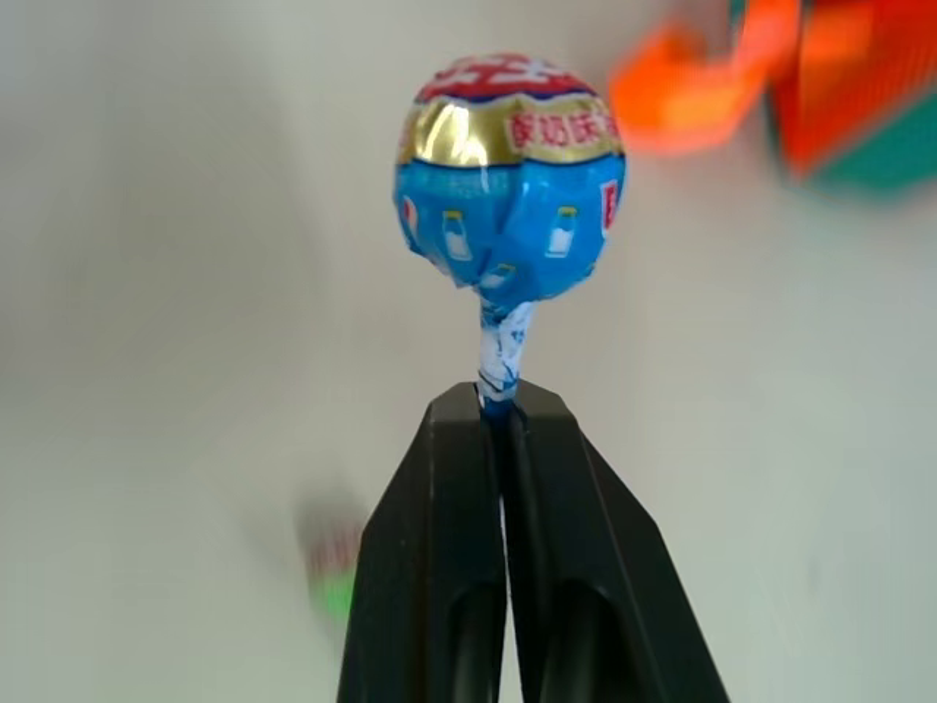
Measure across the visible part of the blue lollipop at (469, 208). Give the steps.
Actual size ≈ 2.8 cm
Edge pixels: (396, 164), (584, 278)
Apparent size = √((584 − 396)² + (278 − 164)²) = 220 px
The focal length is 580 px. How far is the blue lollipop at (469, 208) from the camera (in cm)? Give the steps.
Distance from the camera = focal length × actual size / apparent size = 580 × 2.8 / 220 = 7.4 cm
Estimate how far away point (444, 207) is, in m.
0.070
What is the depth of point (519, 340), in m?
0.079
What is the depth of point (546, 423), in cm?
7.7
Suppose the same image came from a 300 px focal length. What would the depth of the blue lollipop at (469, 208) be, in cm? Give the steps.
Distance from the camera = focal length × actual size / apparent size = 300 × 2.8 / 220 = 3.8 cm
